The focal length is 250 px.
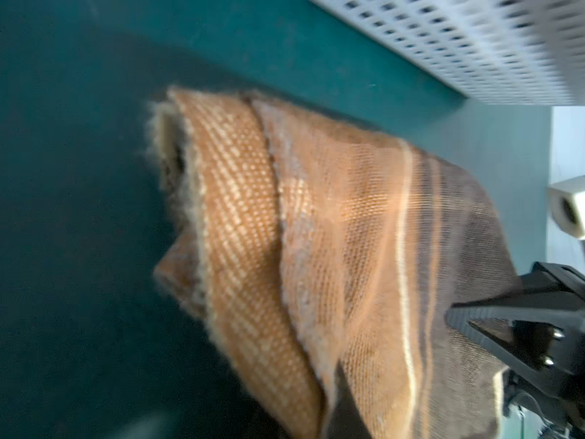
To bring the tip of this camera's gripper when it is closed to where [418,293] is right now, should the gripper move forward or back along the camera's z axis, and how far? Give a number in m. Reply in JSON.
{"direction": "forward", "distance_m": 0.043}

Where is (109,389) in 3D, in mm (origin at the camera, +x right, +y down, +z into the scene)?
(-64, 56, 93)

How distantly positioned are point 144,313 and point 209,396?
4.7 cm

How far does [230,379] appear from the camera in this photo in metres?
0.118

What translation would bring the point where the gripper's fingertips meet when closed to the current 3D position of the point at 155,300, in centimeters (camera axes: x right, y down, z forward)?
(-5.9, -2.0, 0.2)

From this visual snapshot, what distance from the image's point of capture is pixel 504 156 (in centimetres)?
29.6

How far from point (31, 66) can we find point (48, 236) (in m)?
0.047

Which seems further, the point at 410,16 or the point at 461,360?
the point at 461,360

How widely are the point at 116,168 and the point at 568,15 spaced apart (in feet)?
0.582

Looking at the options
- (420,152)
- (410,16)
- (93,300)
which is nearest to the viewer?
(93,300)

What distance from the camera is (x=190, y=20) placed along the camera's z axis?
0.096 metres

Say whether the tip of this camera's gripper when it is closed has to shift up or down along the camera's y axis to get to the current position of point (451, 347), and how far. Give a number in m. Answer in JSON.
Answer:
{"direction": "down", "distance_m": 0.036}

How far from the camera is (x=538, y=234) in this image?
0.435 metres

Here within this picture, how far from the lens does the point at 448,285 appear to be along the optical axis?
0.157 meters

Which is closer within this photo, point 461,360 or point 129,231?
point 129,231

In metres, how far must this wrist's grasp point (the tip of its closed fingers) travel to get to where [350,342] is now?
0.021

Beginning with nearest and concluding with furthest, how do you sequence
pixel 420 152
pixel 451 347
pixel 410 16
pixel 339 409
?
1. pixel 339 409
2. pixel 410 16
3. pixel 420 152
4. pixel 451 347

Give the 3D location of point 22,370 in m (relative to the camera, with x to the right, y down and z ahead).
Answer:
(-0.081, 0.043, 0.081)

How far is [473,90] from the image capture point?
19.6cm

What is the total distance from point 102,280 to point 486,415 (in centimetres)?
27.2

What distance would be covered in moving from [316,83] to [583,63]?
0.460ft

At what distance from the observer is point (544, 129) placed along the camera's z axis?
409 mm

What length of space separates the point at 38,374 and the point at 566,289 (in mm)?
309

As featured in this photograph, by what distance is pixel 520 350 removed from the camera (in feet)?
0.548

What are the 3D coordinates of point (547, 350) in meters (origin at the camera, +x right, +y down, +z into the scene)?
(0.169, 0.082, 0.152)

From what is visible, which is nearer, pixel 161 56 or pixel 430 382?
pixel 161 56

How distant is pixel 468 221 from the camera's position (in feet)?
0.525
